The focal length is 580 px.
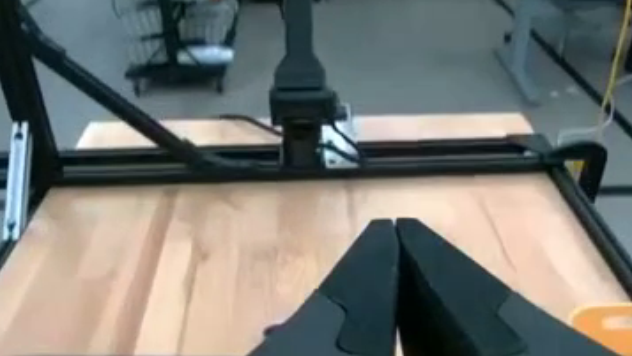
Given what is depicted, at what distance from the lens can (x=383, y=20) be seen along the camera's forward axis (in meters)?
3.79

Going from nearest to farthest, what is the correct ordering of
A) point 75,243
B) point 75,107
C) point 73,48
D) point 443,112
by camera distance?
1. point 75,243
2. point 75,107
3. point 443,112
4. point 73,48

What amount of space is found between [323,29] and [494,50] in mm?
1082

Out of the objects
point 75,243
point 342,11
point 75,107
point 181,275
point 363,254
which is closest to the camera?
point 363,254

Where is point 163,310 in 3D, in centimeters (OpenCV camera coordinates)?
(-16.2, 14.1, 62.5)

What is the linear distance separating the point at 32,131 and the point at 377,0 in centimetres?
366.2

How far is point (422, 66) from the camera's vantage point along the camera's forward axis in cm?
317.4

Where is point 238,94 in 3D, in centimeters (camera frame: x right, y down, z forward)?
(-37.9, -40.8, 279.0)

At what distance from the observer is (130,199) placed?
0.79 meters

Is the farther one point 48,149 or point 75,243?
point 48,149

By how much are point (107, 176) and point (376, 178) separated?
1.238ft

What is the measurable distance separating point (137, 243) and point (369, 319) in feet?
2.25

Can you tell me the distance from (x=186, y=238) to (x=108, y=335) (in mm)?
158

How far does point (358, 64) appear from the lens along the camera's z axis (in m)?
3.20

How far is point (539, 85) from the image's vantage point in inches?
116.99

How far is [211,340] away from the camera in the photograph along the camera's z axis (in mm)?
591

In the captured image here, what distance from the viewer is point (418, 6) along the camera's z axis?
13.224 feet

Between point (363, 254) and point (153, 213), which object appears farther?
point (153, 213)

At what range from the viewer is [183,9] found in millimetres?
2921

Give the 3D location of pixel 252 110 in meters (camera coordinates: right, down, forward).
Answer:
(-0.295, -0.314, 2.656)

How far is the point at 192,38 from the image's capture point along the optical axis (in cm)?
297.9

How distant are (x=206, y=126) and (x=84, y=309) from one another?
1.290ft

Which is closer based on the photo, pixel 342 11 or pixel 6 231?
pixel 6 231
